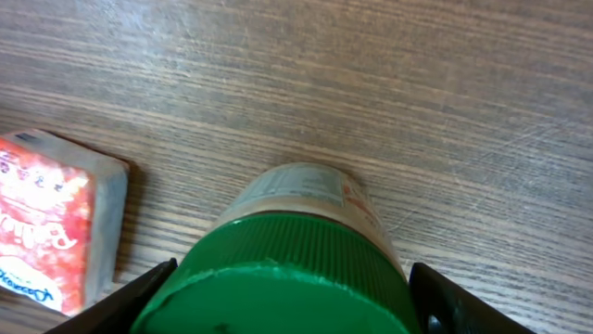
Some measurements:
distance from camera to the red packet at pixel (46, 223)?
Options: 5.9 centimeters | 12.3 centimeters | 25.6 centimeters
12.3 centimeters
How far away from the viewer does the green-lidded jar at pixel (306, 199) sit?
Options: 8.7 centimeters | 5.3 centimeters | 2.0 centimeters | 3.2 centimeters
8.7 centimeters
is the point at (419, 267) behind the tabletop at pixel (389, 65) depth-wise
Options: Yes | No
No
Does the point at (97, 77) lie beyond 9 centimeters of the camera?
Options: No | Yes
Yes
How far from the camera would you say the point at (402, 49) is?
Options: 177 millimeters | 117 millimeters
117 millimeters
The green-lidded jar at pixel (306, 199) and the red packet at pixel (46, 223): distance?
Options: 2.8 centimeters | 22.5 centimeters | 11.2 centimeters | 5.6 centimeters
11.2 centimeters
